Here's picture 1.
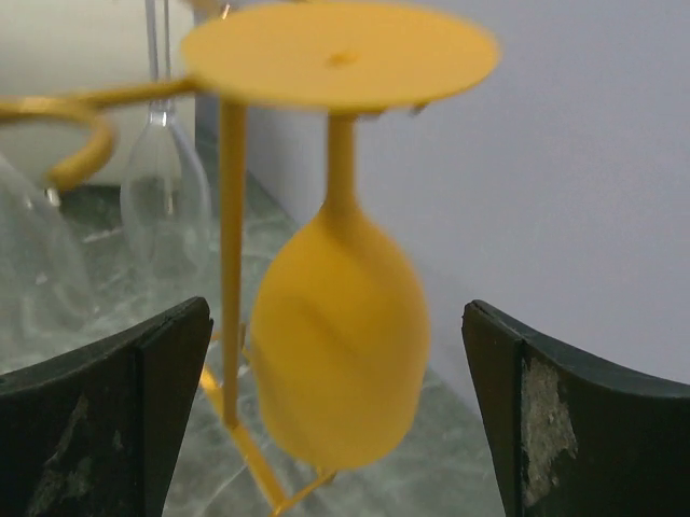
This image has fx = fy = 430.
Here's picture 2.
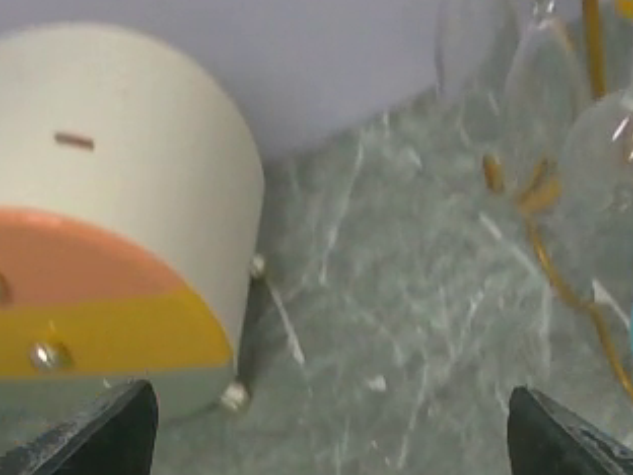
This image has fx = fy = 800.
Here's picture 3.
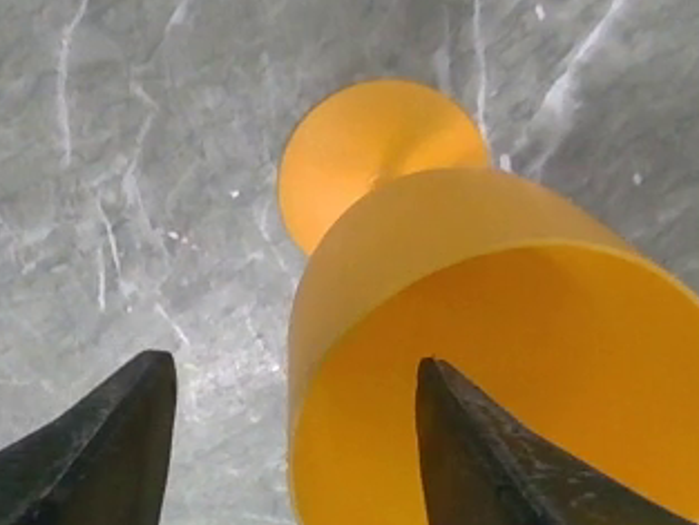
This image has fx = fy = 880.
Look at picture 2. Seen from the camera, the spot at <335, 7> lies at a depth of 68.1cm.
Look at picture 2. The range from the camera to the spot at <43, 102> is 48.3cm.
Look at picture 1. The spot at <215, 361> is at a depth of 39.9cm.
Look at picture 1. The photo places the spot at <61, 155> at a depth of 39.1cm.
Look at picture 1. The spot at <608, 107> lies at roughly 24.4cm from the camera.
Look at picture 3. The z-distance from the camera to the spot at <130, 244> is 30.8cm.
